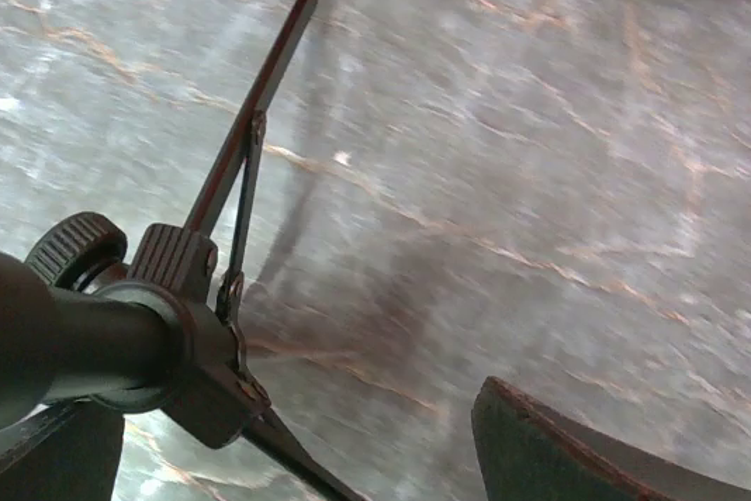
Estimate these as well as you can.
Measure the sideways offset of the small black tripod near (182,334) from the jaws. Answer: 0.8 inches left.
